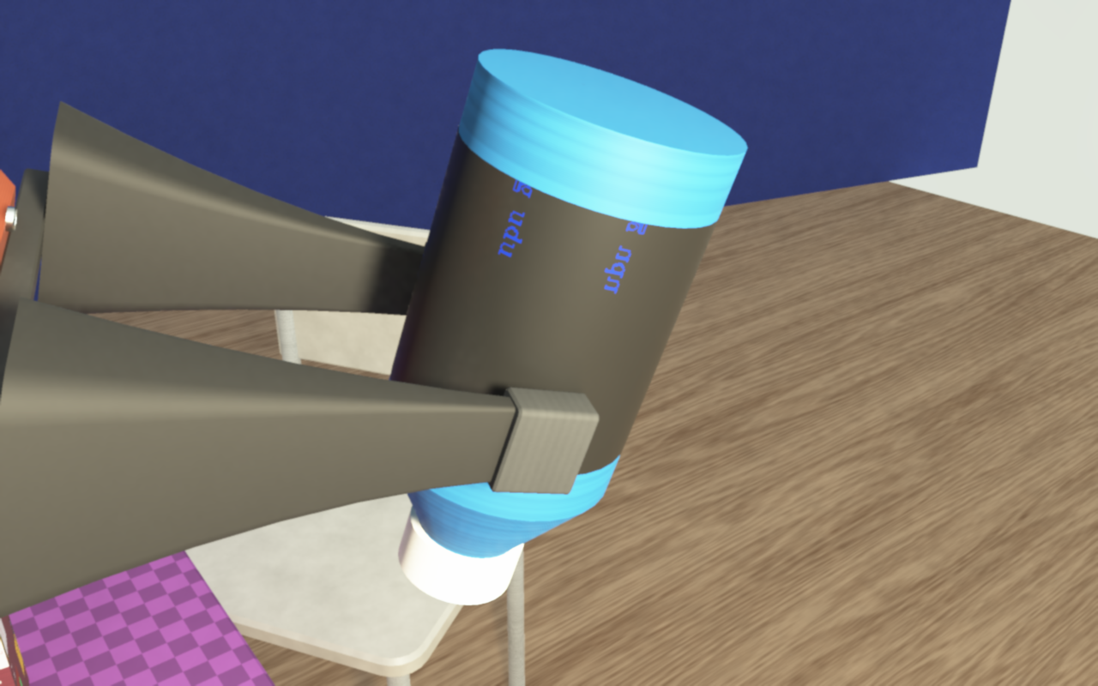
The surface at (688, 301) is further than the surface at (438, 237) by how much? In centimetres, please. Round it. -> 306
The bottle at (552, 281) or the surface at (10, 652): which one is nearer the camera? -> bottle at (552, 281)
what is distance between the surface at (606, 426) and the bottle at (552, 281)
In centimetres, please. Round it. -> 4
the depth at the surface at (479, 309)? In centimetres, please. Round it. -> 19
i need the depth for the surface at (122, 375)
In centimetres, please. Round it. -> 14
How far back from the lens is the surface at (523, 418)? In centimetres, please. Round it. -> 18
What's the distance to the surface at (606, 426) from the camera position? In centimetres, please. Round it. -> 21
